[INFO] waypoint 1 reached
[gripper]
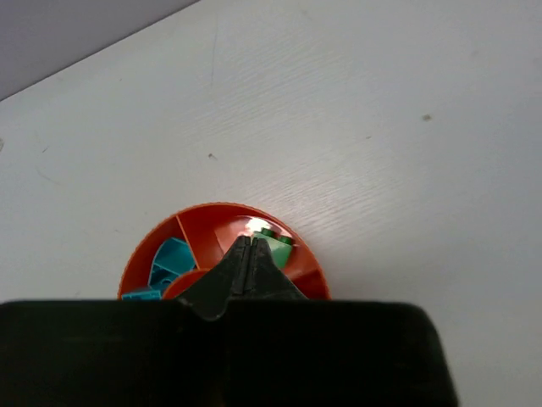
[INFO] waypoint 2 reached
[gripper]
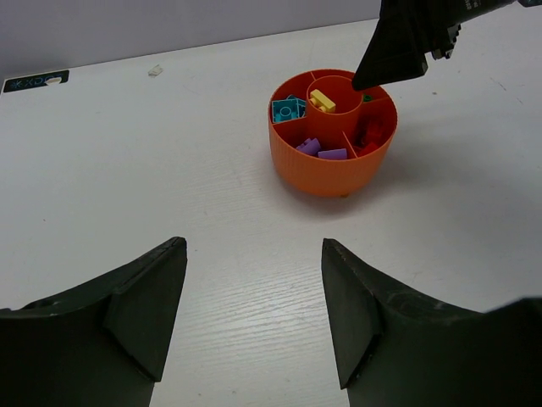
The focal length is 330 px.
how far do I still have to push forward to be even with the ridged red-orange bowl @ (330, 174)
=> 7.2 in
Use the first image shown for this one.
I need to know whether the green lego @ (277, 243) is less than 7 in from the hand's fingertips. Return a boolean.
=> true
